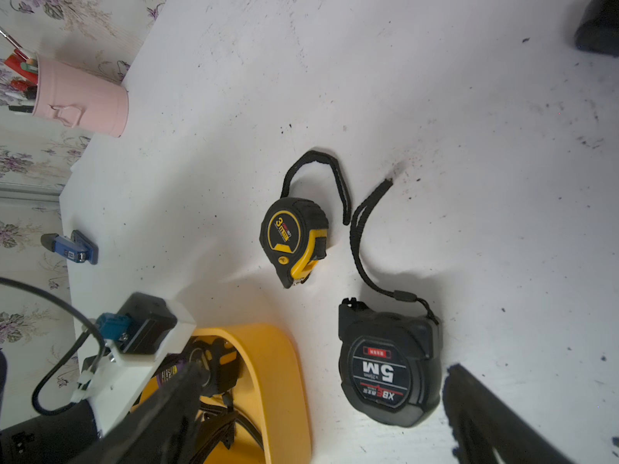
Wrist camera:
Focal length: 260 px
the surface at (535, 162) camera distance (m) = 0.157
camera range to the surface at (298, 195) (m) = 0.262
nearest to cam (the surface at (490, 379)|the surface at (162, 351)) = surface at (490, 379)
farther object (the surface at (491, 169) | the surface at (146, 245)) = surface at (146, 245)
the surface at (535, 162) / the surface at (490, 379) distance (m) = 0.134
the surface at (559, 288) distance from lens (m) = 0.150
